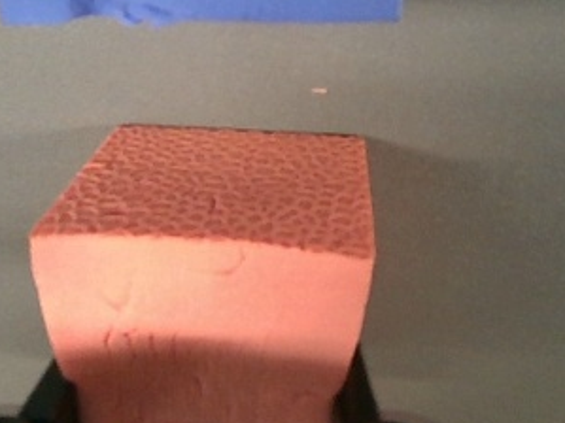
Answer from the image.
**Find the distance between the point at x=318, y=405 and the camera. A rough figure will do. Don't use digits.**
fourteen centimetres

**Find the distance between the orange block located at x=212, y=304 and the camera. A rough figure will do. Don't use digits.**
thirteen centimetres

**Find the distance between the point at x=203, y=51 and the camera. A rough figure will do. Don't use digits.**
seventeen centimetres

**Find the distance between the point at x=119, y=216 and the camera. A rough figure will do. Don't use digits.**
thirteen centimetres

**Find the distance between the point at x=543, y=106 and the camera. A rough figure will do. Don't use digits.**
seventeen centimetres

